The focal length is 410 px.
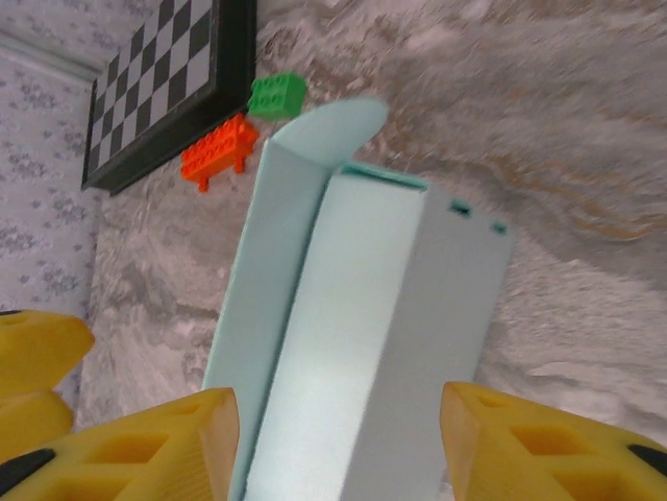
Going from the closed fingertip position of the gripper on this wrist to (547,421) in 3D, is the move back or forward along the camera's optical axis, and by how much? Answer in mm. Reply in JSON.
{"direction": "back", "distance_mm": 22}

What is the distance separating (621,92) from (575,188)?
47 millimetres

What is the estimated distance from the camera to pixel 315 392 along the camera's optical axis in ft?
0.49

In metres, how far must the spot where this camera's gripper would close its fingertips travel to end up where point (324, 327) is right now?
0.06

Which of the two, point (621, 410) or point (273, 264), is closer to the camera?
point (273, 264)

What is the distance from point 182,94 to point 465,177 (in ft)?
1.01

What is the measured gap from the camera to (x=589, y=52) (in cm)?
19.8

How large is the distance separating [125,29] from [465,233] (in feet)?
2.03

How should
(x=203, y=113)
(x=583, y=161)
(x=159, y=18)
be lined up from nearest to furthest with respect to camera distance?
1. (x=583, y=161)
2. (x=203, y=113)
3. (x=159, y=18)

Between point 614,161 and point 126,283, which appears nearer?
point 614,161

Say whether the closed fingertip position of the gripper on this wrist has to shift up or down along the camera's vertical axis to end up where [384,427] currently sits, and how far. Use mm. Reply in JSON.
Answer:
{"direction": "down", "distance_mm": 30}

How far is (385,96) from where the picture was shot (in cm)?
28.3

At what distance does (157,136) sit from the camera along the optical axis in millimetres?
446

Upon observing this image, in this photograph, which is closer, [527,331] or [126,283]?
[527,331]

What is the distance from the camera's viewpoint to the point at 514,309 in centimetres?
20.5

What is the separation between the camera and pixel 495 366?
208mm

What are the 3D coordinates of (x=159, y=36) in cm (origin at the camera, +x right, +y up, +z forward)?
(-20.4, 25.1, 47.1)

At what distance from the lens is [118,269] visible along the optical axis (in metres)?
0.56

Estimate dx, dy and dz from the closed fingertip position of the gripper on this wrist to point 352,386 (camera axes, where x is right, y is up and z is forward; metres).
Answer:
(0.005, -0.012, 0.048)

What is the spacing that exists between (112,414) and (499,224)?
0.53 meters

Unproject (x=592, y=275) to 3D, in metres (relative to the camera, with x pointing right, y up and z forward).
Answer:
(0.118, -0.011, 0.184)

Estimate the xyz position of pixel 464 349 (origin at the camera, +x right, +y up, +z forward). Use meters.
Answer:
(0.061, -0.047, 0.193)

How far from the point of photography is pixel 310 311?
0.505 ft

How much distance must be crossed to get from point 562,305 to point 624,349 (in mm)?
30

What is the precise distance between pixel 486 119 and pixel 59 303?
0.67m

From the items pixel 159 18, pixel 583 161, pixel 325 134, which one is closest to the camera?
pixel 325 134

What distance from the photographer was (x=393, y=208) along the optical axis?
14.0 cm
